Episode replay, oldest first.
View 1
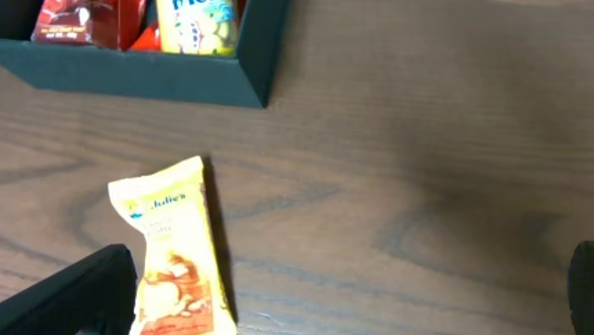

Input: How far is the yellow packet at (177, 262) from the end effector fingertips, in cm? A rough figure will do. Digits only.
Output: 23
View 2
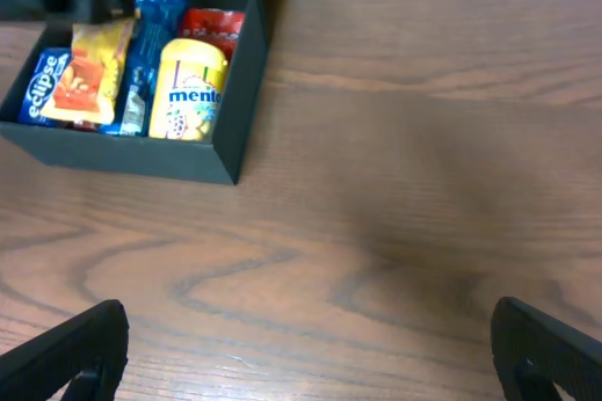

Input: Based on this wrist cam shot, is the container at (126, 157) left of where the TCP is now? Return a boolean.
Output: true
